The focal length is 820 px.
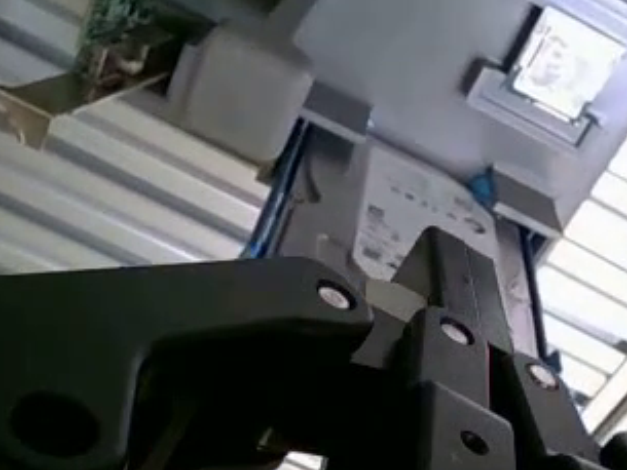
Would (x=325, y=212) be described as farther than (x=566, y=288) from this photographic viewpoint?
No

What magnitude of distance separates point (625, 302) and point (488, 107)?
0.432 ft

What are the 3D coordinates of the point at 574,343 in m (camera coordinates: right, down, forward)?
(0.136, 0.056, 0.407)

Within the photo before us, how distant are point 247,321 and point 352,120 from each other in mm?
246

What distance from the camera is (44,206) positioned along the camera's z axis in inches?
16.00

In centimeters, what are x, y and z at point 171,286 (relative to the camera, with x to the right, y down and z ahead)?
(-1.6, 0.6, 9.7)

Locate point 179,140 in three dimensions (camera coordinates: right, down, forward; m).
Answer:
(-0.059, -0.042, 0.383)

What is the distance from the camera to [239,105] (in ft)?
0.724

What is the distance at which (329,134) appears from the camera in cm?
34.1

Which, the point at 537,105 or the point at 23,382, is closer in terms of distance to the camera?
the point at 23,382

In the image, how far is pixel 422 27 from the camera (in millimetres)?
338

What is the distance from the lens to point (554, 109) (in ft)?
1.107

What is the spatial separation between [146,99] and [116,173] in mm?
41

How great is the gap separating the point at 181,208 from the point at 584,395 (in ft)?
0.758

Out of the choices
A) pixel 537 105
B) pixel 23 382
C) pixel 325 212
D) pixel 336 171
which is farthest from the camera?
pixel 537 105

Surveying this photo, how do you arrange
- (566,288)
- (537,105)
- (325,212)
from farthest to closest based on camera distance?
(566,288), (537,105), (325,212)

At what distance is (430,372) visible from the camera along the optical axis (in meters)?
0.103

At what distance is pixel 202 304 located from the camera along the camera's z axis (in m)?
0.096

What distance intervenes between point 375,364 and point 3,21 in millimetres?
311

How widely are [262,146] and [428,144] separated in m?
0.151

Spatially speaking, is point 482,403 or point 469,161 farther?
point 469,161

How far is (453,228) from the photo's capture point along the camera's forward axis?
31.6 centimetres

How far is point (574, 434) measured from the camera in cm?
10.8
